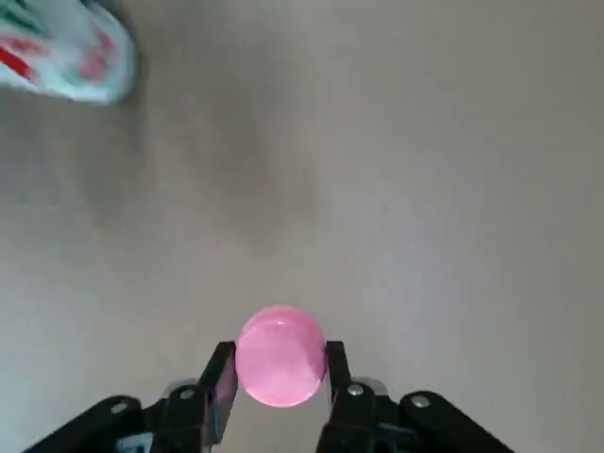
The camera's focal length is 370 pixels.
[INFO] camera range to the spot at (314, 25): 9.9 inches
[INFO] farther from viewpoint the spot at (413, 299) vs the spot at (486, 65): The spot at (413, 299)
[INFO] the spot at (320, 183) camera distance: 10.9 inches
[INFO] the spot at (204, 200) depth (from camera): 11.0 inches
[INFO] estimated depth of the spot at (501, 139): 10.5 inches
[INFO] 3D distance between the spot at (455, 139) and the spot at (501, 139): 1.3 inches
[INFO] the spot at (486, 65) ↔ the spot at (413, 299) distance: 7.2 inches
